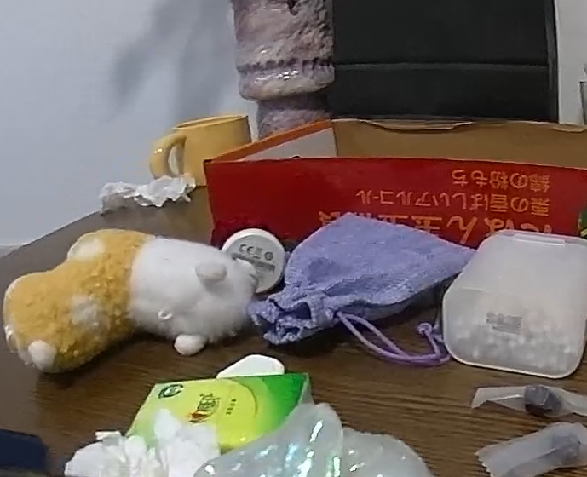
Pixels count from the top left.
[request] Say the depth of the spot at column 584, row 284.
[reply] 266 millimetres
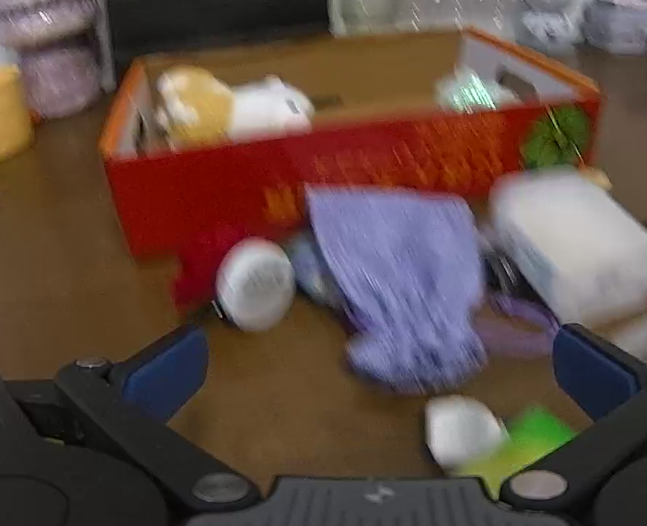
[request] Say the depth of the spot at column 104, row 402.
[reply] 86 millimetres
